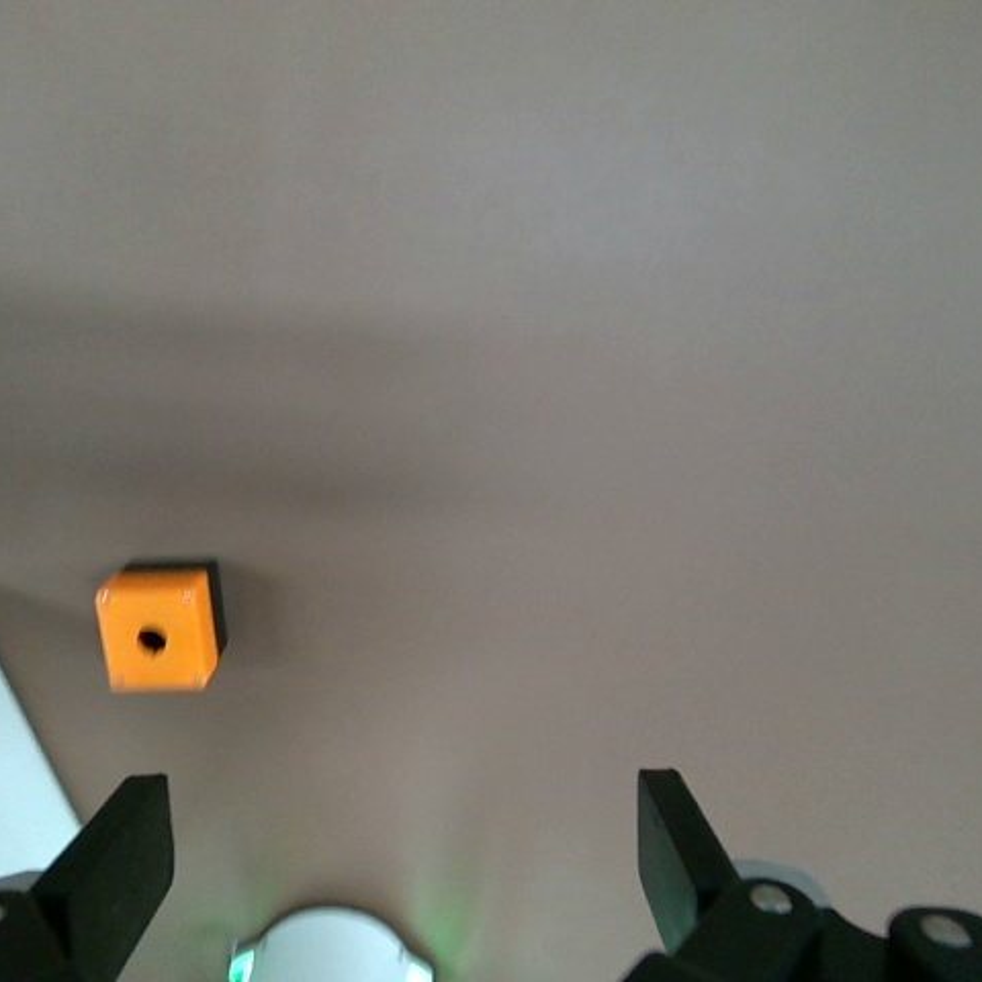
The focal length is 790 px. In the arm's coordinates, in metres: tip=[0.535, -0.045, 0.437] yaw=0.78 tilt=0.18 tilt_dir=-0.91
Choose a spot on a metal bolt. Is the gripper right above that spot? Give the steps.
Metal bolt: at (940, 929)
Spot straight below the gripper: (448, 403)
Error right in the image ≈ 0.069 m
Error up in the image ≈ 0.027 m, ignoring height (the point only appears below the landing spot because of the viewpoint)
Image right, in the arm's axes = (cos(yaw), sin(yaw)) = (cos(0.78), sin(0.78)) = (0.711, 0.703)
Image up, in the arm's axes = (-sin(yaw), cos(yaw)) = (-0.703, 0.711)
Move = error right · image right + error up · image up = 0.069 · (0.711, 0.703) + 0.027 · (-0.703, 0.711) = (0.030, 0.068) m
Goal = tip + move = (0.535, -0.045) + (0.030, 0.068) = (0.565, 0.023) m
Length of the move = √(0.030² + 0.068²) = 0.074 m
Lined up (within 0.02 m)? 0.074 ≥ 0.02, so no
